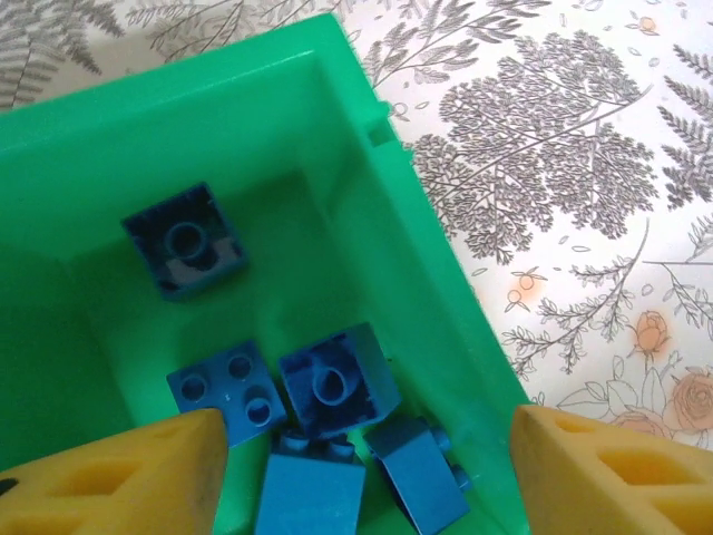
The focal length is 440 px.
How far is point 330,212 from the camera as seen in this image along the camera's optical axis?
172 mm

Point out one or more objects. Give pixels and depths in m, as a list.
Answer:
- green container (334, 145): 0.128 m

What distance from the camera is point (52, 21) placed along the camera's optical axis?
0.18 m

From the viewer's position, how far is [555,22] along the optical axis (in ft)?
0.71

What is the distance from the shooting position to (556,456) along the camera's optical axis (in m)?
0.07

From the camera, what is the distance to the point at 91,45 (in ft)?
0.58

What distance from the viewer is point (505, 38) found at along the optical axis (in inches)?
8.34

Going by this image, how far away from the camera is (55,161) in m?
0.10

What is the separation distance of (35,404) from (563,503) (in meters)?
0.12

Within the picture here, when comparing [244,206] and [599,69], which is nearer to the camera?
[244,206]

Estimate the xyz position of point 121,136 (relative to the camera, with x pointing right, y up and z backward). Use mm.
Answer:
(-59, 32, -106)

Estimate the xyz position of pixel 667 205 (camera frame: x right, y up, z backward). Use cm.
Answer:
(15.4, 3.1, -21.5)

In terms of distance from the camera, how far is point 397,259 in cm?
12.2

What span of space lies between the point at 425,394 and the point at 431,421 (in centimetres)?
1.1

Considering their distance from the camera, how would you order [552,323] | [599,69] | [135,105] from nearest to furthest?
[135,105] → [552,323] → [599,69]

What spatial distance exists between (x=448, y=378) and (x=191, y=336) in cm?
9.9

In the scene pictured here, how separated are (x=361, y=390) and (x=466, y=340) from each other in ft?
0.19

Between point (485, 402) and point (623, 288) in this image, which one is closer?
point (485, 402)
